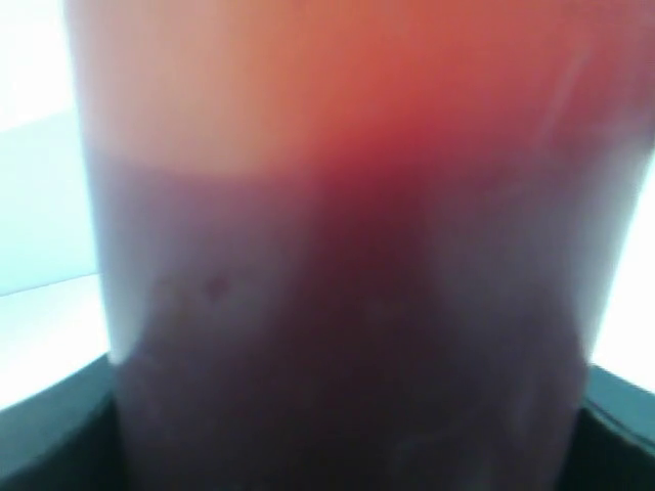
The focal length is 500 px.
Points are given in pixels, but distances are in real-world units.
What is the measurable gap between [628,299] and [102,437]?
329 mm

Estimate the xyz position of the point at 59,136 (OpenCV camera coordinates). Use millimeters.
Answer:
(-136, -44, 261)

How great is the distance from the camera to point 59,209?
0.285 metres

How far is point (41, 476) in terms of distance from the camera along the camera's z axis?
2.32 inches

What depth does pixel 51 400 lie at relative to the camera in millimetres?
71

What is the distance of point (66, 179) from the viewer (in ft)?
0.910

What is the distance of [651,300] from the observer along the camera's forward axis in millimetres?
317

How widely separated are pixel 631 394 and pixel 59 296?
30.4 centimetres

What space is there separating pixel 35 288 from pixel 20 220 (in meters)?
0.051

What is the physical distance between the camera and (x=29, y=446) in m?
0.061

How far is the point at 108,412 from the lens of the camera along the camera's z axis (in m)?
0.072

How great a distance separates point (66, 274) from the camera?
1.008 feet

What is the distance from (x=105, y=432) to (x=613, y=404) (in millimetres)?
72

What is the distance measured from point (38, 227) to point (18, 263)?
2.4cm

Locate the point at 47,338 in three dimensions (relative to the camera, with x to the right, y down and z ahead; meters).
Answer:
(-0.144, 0.060, 0.264)

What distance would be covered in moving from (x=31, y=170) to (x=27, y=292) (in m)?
0.082

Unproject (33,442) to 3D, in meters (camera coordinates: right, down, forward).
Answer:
(-0.035, 0.027, 0.061)

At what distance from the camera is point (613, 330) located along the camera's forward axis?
0.285 meters
